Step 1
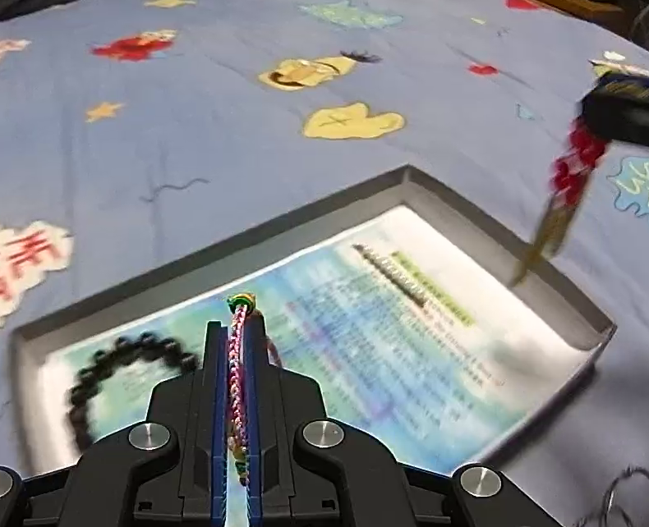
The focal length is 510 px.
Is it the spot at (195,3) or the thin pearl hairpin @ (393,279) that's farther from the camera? The spot at (195,3)
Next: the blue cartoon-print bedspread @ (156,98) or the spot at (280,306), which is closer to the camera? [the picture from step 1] The spot at (280,306)
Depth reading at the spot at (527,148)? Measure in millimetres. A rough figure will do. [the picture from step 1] 446mm
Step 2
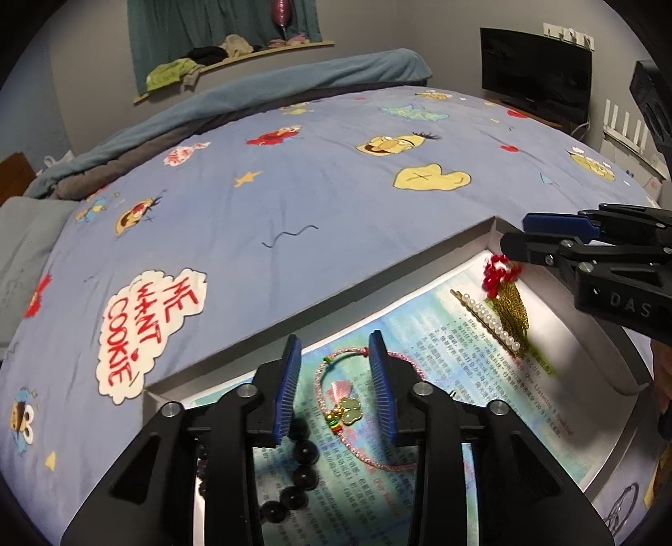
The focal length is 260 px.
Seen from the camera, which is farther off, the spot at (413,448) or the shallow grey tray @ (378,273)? The shallow grey tray @ (378,273)
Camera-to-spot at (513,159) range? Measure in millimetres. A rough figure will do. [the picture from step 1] 432mm
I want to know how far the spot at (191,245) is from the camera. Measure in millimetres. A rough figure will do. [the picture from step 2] 272mm
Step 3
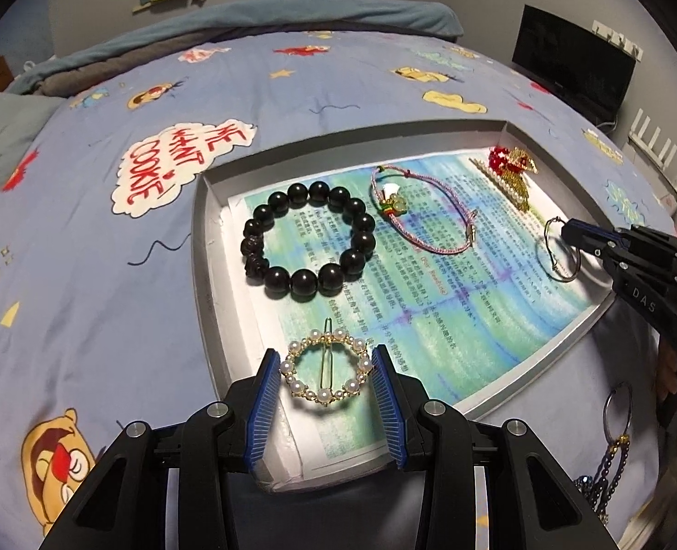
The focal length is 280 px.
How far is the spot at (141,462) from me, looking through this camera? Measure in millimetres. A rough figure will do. 45mm
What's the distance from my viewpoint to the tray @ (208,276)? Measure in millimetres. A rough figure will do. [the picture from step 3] 133mm
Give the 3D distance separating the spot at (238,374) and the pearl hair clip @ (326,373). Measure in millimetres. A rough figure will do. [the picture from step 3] 41mm
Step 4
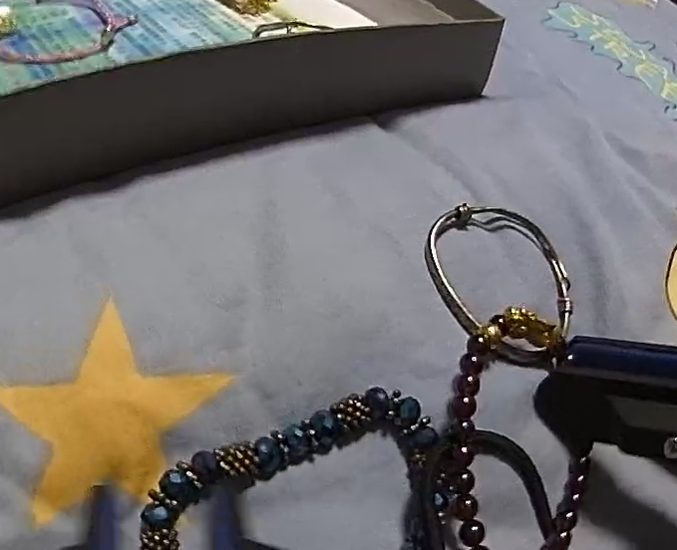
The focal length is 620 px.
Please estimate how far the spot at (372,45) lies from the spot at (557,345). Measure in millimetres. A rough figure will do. 108mm
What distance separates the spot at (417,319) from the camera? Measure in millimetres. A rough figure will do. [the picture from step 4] 151mm
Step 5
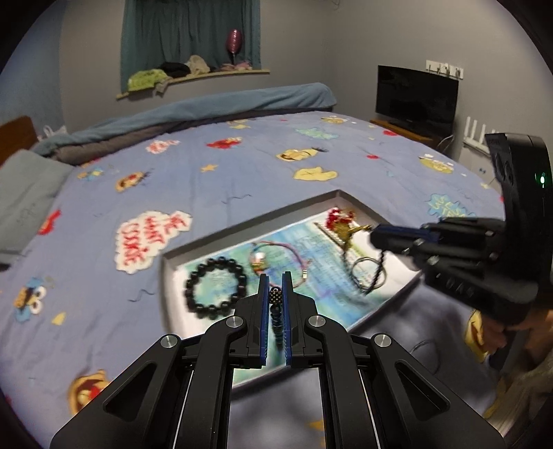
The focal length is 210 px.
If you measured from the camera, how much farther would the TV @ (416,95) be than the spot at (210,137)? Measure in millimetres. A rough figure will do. 290mm
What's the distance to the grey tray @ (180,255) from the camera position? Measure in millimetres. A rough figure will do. 266mm
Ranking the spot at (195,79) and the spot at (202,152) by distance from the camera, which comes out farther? The spot at (195,79)
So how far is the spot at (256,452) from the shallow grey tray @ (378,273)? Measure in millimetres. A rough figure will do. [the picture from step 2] 134mm
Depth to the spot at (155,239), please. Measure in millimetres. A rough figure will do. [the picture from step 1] 354mm
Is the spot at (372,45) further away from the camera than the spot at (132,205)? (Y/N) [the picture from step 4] Y
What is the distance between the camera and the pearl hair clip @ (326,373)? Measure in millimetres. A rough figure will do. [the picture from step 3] 128mm
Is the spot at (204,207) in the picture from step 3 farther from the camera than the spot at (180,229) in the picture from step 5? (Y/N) N
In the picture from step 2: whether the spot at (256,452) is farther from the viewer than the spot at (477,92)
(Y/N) N
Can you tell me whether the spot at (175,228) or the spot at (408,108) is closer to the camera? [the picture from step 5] The spot at (175,228)
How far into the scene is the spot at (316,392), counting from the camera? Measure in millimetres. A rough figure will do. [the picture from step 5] 148mm
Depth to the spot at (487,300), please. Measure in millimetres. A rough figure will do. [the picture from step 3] 153mm
